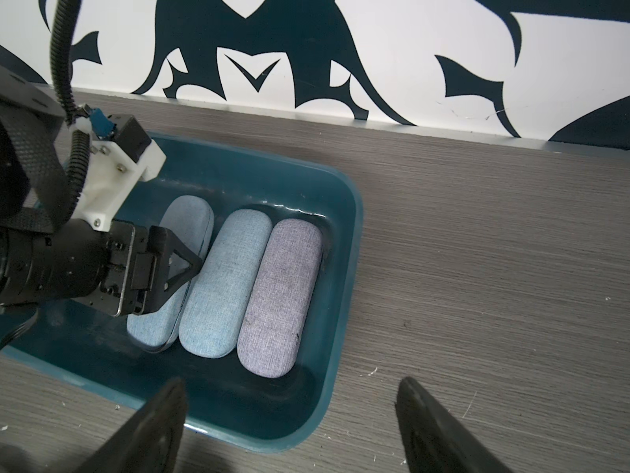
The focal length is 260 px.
[request] To grasp the heathered light-blue oblong fabric case located at (218, 299), what opening width is needed?
[reply] 5.9 cm
